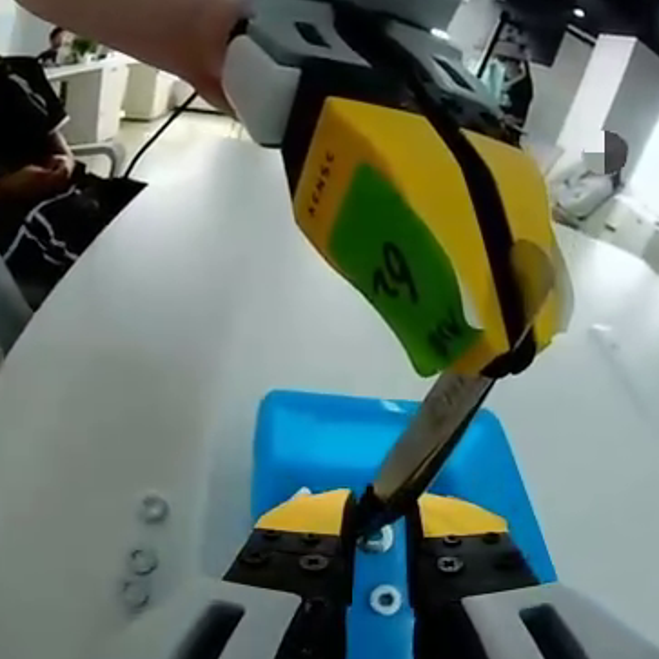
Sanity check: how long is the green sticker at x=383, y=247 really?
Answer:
Around 2.9 centimetres.
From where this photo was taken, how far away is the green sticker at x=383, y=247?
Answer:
Around 5.5 centimetres.
